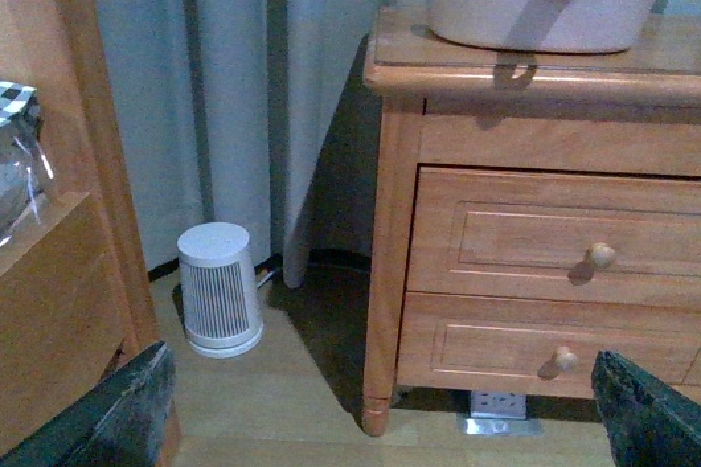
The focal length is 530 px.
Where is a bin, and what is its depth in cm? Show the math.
Pixel: (221, 289)
Opposite edges: (207, 222), (229, 357)
Size in pixels = sqrt((229 - 207)**2 + (357 - 222)**2) = 137 px
Actual size ~ 22.0 cm
Distance = focal length * actual size / size in pixels = 530 * 22.0 / 137 = 85.1 cm
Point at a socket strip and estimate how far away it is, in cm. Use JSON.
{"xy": [497, 409], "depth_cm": 73.6}
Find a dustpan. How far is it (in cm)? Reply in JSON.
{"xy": [542, 7], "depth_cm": 44.2}
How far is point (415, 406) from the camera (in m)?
0.753
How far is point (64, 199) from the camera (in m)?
0.443
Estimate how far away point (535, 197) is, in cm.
48.9
